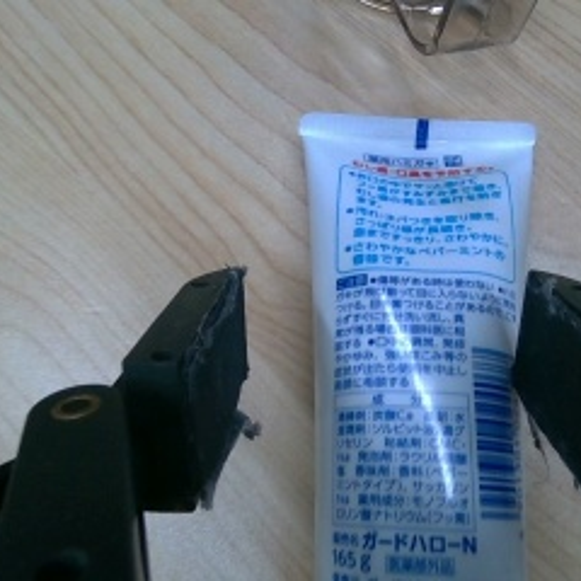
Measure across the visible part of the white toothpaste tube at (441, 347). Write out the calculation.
Physical size ≈ 4.0 cm
Opposite edges: (318, 347), (514, 347)
Size in the image = 514 - 318 = 196 px
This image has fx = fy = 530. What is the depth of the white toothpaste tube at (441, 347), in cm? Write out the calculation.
Distance from the camera = focal length · physical size / size in the image = 530 · 4.0 / 196 = 10.8 cm
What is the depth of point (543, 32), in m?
0.155
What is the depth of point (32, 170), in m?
0.148
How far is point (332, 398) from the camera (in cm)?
10.6
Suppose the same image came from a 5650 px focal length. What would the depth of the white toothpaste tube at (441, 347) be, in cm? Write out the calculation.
Distance from the camera = focal length · physical size / size in the image = 5650 · 4.0 / 196 = 115.3 cm
